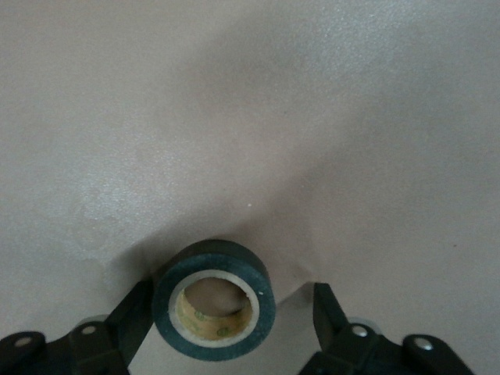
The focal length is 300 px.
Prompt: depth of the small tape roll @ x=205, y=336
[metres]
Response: 0.134 m

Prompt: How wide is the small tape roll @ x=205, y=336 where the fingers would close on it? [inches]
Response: 2.0 in

